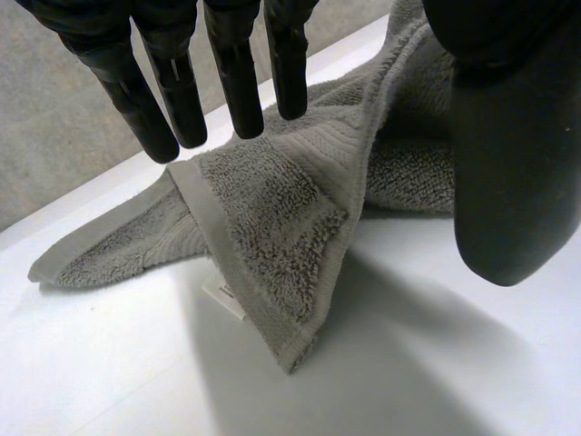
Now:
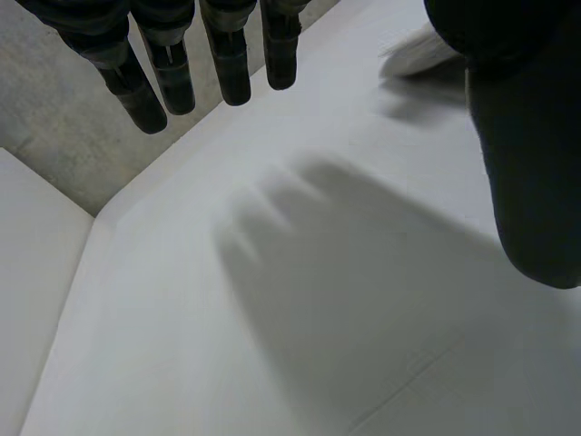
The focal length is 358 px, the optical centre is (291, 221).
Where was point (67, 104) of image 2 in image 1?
out of view
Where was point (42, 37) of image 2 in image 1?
out of view
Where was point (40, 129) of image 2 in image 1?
out of view
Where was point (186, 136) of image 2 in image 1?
[96, 180]
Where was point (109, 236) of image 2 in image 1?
out of view
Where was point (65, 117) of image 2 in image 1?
out of view
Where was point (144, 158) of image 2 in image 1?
[51, 194]
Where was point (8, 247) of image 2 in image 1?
out of view
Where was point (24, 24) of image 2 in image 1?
out of view
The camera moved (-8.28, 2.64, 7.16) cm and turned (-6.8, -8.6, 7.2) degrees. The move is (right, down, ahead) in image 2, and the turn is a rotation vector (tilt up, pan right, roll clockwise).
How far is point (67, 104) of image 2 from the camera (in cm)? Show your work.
Match in image 1: out of view, so can't triangulate
Depth ≈ 50.4 cm
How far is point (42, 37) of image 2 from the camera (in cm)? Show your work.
Match in image 1: out of view, so can't triangulate
Depth ≈ 46.5 cm
